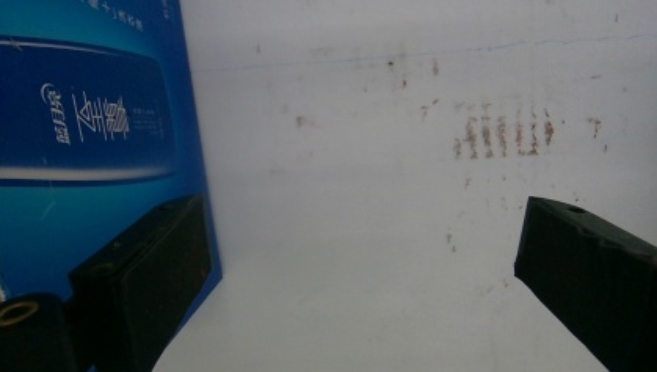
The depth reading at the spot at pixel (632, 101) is 0.24 m.
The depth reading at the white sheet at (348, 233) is 0.26 m.
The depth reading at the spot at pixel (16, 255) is 0.10 m.
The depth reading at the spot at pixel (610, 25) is 0.23 m.
